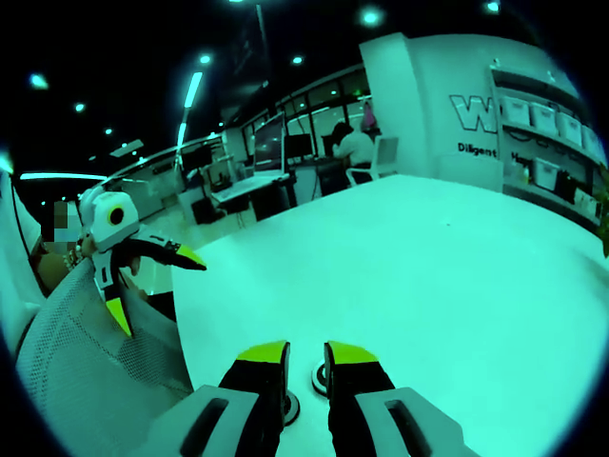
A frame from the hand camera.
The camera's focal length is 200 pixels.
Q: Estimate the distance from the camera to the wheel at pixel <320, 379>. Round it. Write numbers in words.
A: sixteen centimetres
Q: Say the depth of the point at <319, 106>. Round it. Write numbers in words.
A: three hundred forty-one centimetres
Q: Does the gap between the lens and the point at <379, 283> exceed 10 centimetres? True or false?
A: true
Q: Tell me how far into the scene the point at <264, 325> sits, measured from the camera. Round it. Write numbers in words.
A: twenty-five centimetres
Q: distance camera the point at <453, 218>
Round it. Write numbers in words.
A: forty-five centimetres
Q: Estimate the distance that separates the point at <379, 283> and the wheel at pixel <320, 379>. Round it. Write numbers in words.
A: eighteen centimetres
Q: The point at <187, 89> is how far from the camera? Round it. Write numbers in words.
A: two hundred twenty-four centimetres
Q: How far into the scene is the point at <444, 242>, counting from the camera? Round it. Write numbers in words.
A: thirty-six centimetres
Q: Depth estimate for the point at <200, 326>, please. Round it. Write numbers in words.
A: twenty-six centimetres
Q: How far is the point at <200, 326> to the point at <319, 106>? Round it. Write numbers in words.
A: four hundred twenty-eight centimetres
